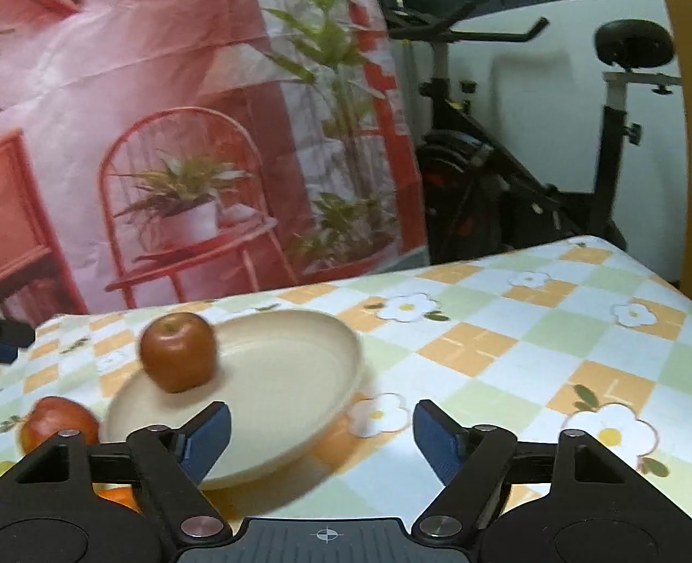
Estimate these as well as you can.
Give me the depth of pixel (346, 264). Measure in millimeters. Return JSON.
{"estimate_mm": 1194}
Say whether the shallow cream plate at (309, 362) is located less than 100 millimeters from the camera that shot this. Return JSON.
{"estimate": false}
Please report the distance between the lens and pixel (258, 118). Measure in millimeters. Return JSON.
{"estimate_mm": 957}
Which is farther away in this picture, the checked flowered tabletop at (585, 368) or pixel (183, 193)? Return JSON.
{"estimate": "pixel (183, 193)"}
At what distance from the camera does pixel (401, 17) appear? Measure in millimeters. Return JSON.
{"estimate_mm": 1112}
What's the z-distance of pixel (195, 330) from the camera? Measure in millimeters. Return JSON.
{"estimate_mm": 291}
